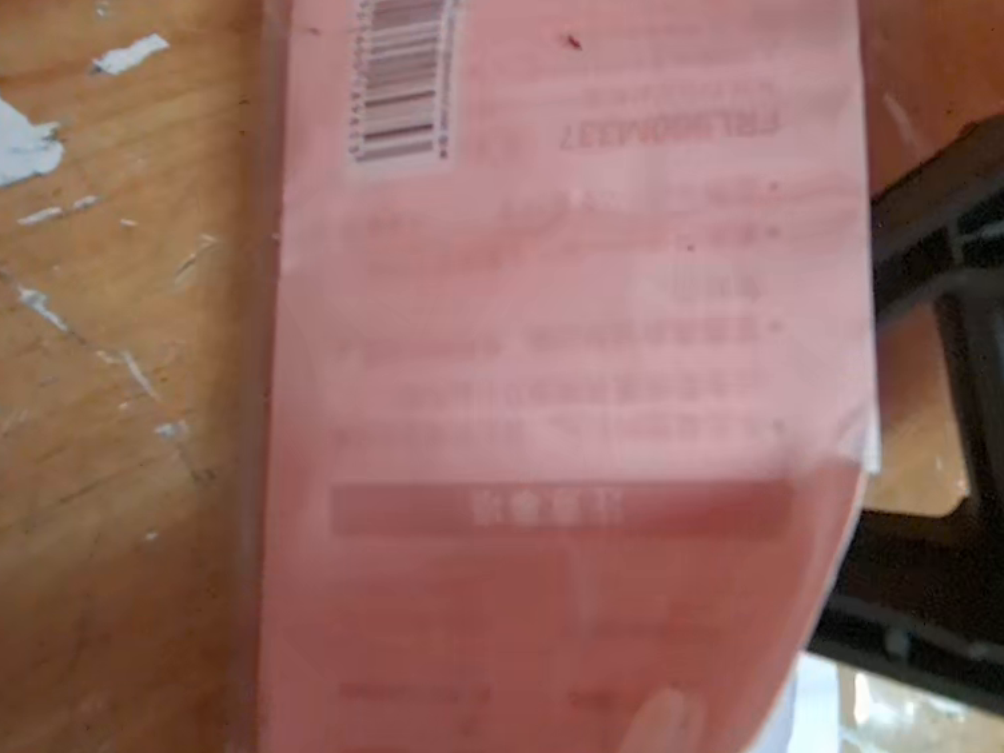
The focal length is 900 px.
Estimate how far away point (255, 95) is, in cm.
14.2
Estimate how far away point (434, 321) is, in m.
0.124
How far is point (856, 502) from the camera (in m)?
0.108
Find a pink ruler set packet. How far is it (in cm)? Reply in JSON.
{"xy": [574, 419], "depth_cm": 11.6}
